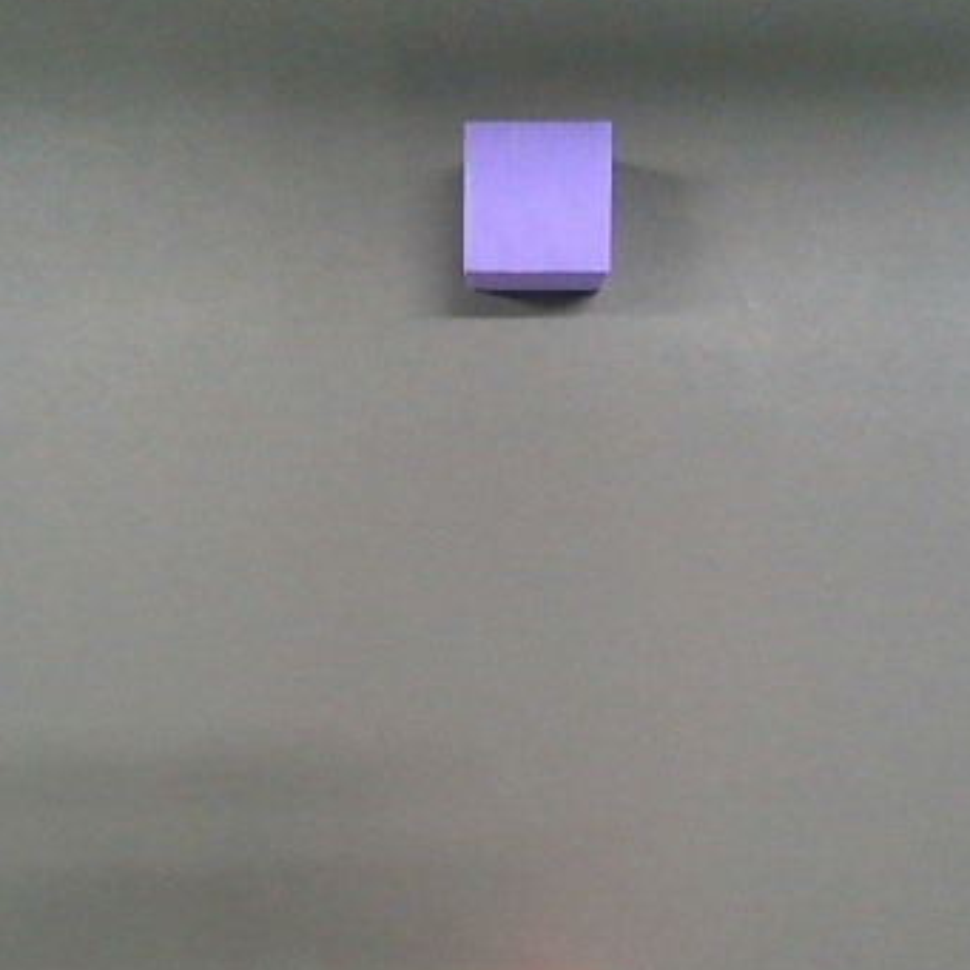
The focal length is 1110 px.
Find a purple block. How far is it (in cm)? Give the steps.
Location: (539, 177)
Endpoints: (537, 123), (537, 288)
Span in pixels = 288 − 123 = 165 px
True span ≈ 6.5 cm
Depth = focal length × true span ÷ span in pixels = 1110 × 6.5 ÷ 165 = 43.7 cm
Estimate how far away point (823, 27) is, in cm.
49.4
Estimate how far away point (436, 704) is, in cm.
55.2
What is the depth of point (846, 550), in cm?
53.6
